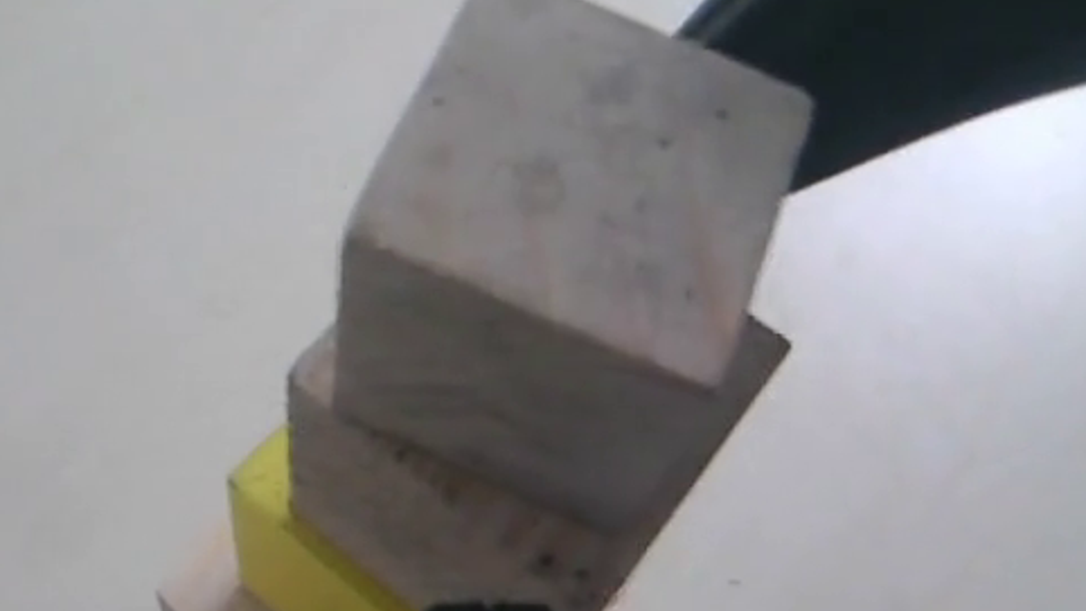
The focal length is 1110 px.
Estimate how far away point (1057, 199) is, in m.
0.434
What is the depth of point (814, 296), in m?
0.396
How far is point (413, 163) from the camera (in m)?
0.108
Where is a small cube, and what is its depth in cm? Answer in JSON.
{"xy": [564, 217], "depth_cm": 10.6}
